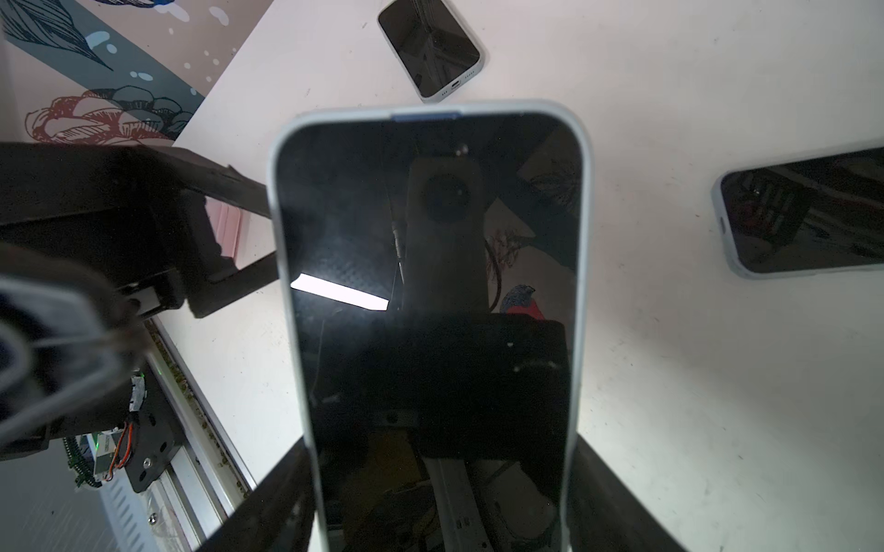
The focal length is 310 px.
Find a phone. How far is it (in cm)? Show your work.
Position in the image: (434, 44)
Edges: (399, 60), (462, 24)
Size in the image = √((462 − 399)² + (60 − 24)²) = 73 px
Physical size ≈ 7.4 cm
Depth = focal length × physical size / size in the image = 310 × 7.4 / 73 = 31.4 cm
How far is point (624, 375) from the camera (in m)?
0.22
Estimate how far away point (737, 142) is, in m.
0.23
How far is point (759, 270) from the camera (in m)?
0.20
